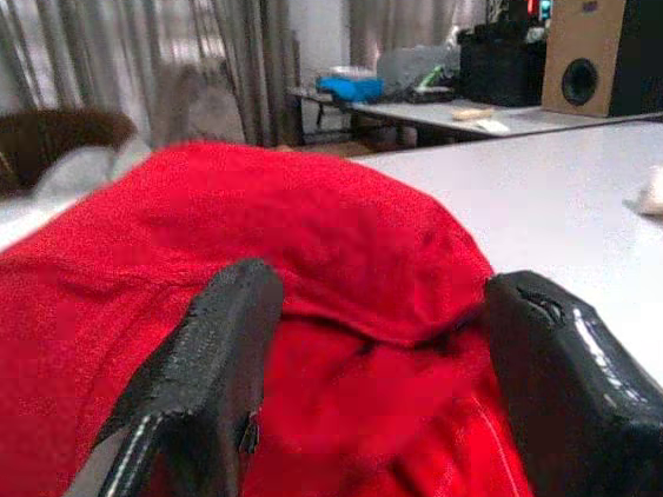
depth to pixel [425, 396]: 0.194 meters.
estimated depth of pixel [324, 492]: 0.160 meters.
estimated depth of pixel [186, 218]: 0.177 meters.
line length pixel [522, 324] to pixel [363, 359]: 0.130 meters.
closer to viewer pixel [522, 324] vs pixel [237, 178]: Pixel [522, 324].
